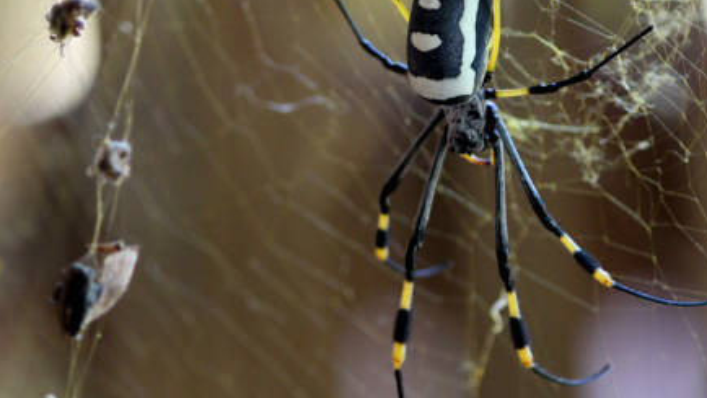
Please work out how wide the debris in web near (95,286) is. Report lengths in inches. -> 0.3 in
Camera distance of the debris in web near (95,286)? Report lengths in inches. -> 5.6 in
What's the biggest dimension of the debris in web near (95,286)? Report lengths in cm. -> 1.6 cm
